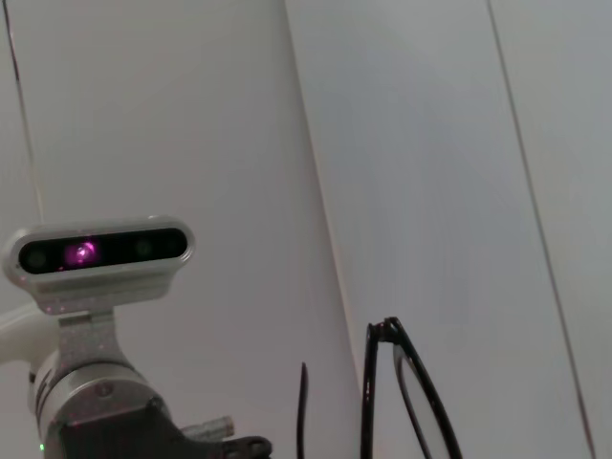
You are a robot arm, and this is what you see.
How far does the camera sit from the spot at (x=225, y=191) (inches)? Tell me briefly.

The distance from the camera to the spot at (x=225, y=191) is 30.2 inches.

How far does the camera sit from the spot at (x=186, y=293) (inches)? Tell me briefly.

The distance from the camera to the spot at (x=186, y=293) is 29.3 inches.

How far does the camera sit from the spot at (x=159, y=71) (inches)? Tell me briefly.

The distance from the camera to the spot at (x=159, y=71) is 28.4 inches.

